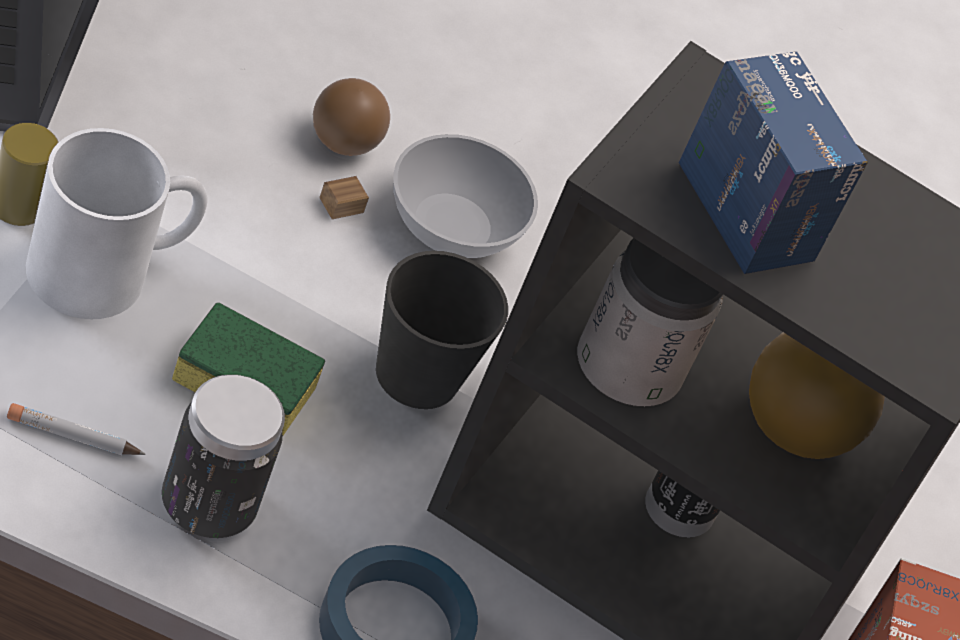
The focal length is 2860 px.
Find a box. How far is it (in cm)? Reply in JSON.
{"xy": [771, 161], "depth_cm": 161.2}
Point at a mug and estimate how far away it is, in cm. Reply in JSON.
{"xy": [97, 247], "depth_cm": 188.5}
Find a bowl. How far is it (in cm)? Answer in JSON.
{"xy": [463, 195], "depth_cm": 210.2}
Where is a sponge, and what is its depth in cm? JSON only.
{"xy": [250, 358], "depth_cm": 191.5}
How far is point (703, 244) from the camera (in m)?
1.664
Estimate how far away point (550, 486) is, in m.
1.939
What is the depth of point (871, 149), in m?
2.260
